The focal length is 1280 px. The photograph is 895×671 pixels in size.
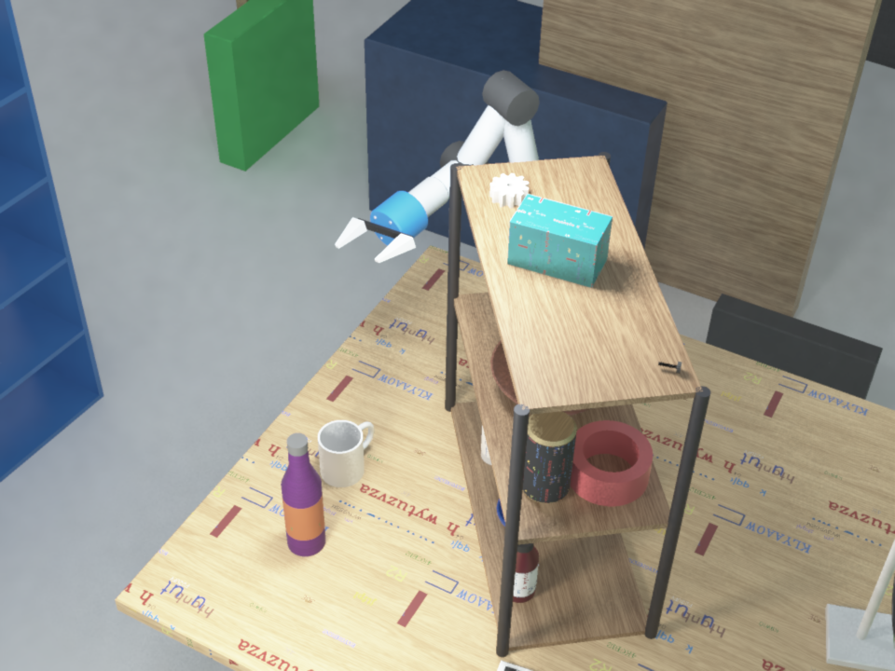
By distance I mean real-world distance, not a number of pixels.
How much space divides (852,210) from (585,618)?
255.7 centimetres

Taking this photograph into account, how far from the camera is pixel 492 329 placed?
1.969 meters

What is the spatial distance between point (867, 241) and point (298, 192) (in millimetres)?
1777

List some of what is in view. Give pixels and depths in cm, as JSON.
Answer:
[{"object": "gear", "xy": [509, 190], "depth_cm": 178.3}, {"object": "mug", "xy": [343, 452], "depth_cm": 201.3}]

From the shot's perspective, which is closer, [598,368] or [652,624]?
[598,368]

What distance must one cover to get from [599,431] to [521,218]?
1.048 feet

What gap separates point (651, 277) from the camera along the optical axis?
1.683 meters

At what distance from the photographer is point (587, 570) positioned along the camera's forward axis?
1942mm

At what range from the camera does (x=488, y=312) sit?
199.8 cm

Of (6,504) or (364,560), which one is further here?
(6,504)

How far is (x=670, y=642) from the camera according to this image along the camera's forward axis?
186.2cm

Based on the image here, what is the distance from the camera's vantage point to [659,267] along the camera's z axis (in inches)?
147.01

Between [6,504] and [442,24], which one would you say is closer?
[6,504]

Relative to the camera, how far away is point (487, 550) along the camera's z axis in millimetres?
1967

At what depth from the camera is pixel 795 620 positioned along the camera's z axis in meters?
1.894

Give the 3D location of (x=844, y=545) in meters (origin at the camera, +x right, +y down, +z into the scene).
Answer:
(0.619, 0.328, 1.998)

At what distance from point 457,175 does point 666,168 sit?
5.806 feet

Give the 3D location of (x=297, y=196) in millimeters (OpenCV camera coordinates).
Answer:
(-474, -442, 4055)
